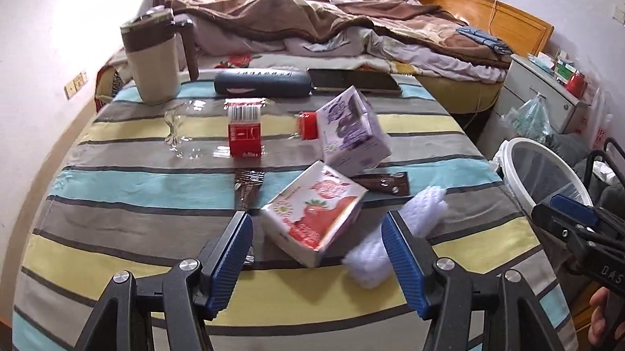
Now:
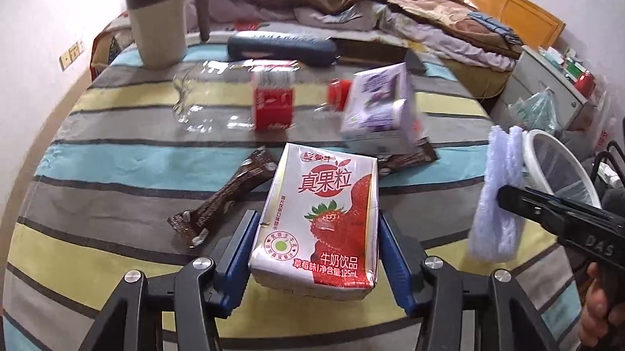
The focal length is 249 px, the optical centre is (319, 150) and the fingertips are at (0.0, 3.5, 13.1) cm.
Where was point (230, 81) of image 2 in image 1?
[214, 116]
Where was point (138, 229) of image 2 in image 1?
[137, 239]
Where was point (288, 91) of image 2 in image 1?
[255, 126]
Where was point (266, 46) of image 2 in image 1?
[248, 83]
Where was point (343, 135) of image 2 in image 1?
[311, 159]
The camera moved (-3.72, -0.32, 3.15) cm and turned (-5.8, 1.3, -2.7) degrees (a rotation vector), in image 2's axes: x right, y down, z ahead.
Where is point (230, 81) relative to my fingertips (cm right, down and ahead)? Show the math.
Same point in image 1: (214, 116)
Lens distortion: too large to triangulate
Estimated depth ≈ 26.6 cm
Right of the camera ≈ -10.2 cm
Down from the camera ≈ -7.9 cm
From the fingertips = (right, down, depth) - fingertips = (-10.2, -7.9, 26.6) - (0.0, 3.5, 13.1) = (-10.2, -11.4, 13.5) cm
Is that point where the fingertips would close? no
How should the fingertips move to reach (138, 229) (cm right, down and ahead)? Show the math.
Same point in image 1: (137, 239)
Lens distortion: too large to triangulate
Estimated depth ≈ 13.3 cm
Right of the camera ≈ -12.6 cm
Down from the camera ≈ 5.5 cm
From the fingertips = (right, down, depth) - fingertips = (-12.6, 5.5, 13.3) - (0.0, 3.5, 13.1) = (-12.6, 2.0, 0.2) cm
Is that point where the fingertips would close? no
